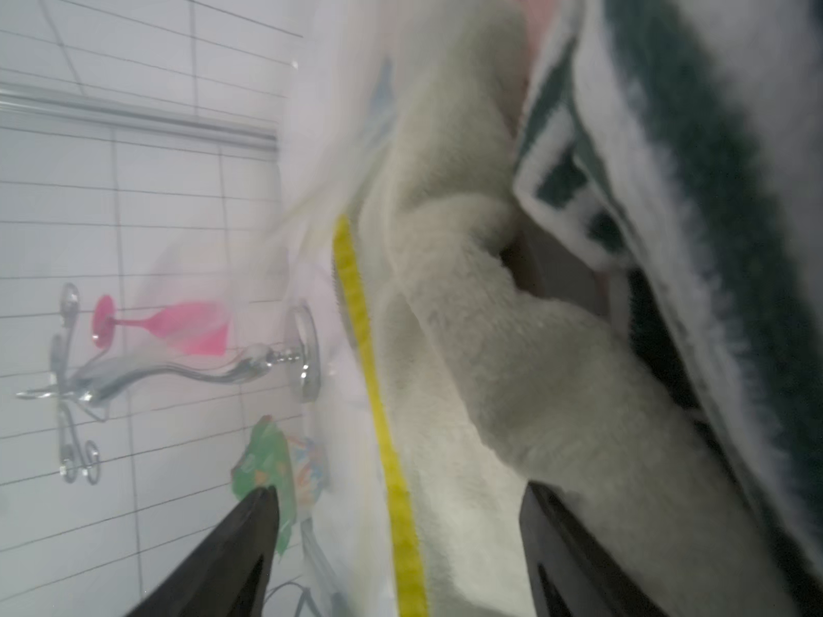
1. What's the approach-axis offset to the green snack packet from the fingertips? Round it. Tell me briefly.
Something like 0.27 meters.
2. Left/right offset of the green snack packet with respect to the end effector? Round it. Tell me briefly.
For the green snack packet: 0.18 meters to the left.
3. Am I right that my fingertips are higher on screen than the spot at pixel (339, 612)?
Yes.
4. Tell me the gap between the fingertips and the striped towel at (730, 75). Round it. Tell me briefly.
About 0.10 meters straight-line.
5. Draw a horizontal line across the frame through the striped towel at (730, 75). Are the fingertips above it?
No.
